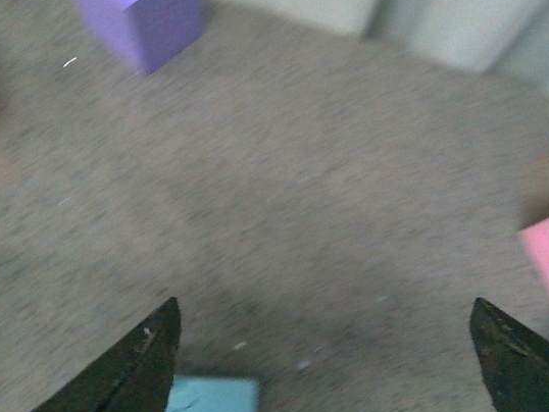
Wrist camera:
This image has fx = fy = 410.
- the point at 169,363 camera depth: 91 millimetres
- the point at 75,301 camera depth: 216 millimetres
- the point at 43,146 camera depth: 243 millimetres
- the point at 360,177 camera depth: 256 millimetres
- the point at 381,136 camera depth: 267 millimetres
